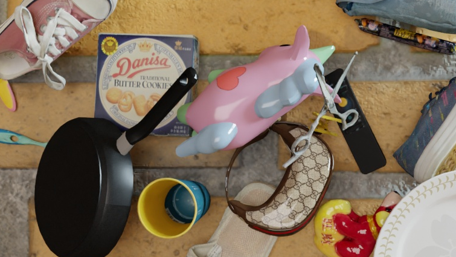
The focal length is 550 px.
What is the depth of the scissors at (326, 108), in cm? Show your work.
Opposite edges: (357, 52), (284, 167)
Real span across the line of sight ~ 17.5 cm
Span in the image = sqrt((357 - 284)**2 + (167 - 52)**2) = 136 px
Depth = focal length * real span / span in the image = 550 * 17.5 / 136 = 70.8 cm
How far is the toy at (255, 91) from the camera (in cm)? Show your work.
Opposite edges: (176, 150), (334, 47)
Real span across the line of sight ~ 24.8 cm
Span in the image = sqrt((334 - 176)**2 + (150 - 47)**2) = 189 px
Depth = focal length * real span / span in the image = 550 * 24.8 / 189 = 72.2 cm
